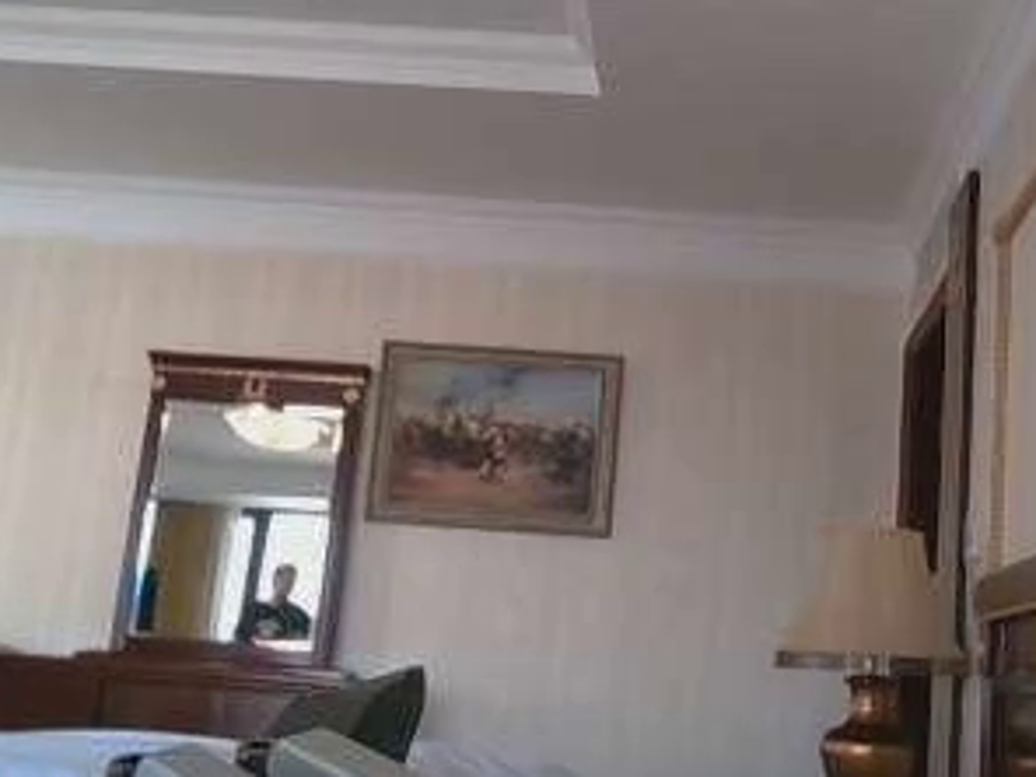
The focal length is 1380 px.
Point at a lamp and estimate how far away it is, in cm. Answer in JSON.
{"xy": [869, 624], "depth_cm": 295.5}
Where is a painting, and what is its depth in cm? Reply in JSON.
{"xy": [498, 439], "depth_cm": 448.6}
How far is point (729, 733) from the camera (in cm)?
427.0
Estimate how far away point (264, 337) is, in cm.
457.9
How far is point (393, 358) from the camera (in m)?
4.547
